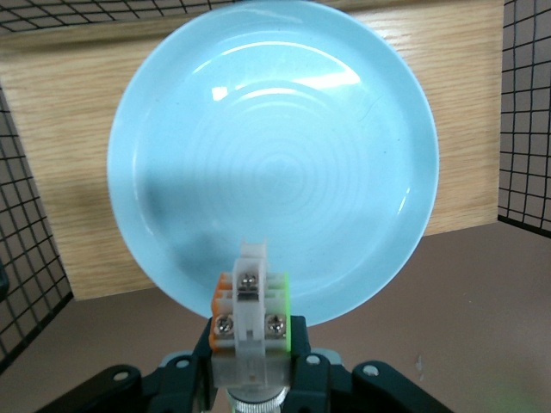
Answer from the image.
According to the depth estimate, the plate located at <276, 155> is 20.1 cm from the camera.
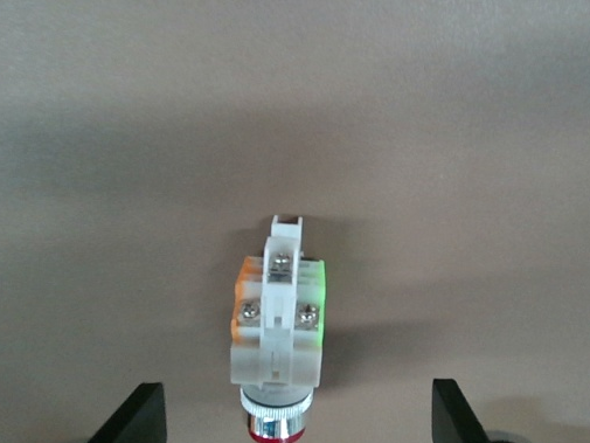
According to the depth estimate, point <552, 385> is 19.0 cm from the camera.
